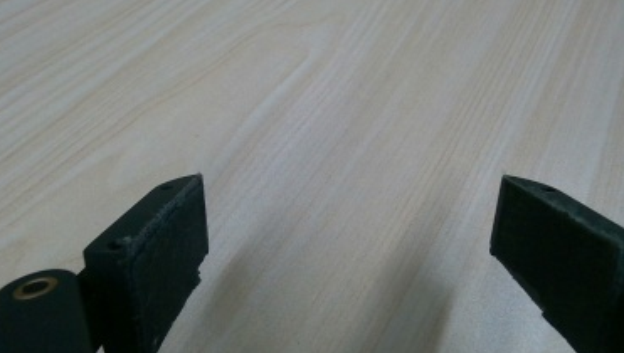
### Is the distance from the camera to point (619, 330) greater than the distance to point (495, 338)?
no

### Checking: how far is point (306, 343) from my camera right now (centimetres)? Tell me briefly.
Roughly 10.8 cm from the viewpoint.

### Quick one: depth of point (391, 328) (centimetres)? Answer in a sentence.
It's about 11.0 cm away.

### Point (606, 12) or point (488, 148): which one is nearer the camera? Tell me briefly.
Closer: point (488, 148)

### Checking: how far is point (438, 195) from my camera right now (centimetres)? Tell me briefly.
13.1 cm or so.

### I need the actual distance from point (306, 343) to point (495, 338), not the on-screen one. Answer in centimetres. Tell me briefly.
Roughly 5.7 cm in a straight line.

